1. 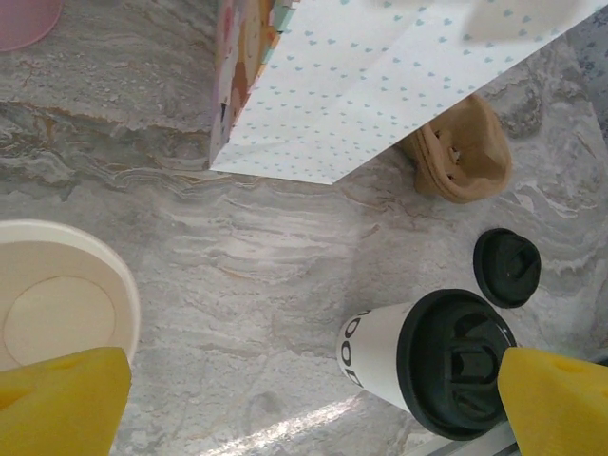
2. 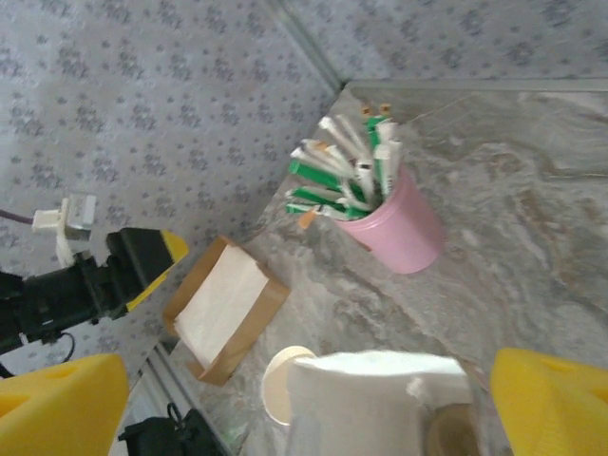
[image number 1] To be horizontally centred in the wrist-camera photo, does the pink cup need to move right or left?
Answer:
Right
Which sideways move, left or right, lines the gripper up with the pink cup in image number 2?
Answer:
Right
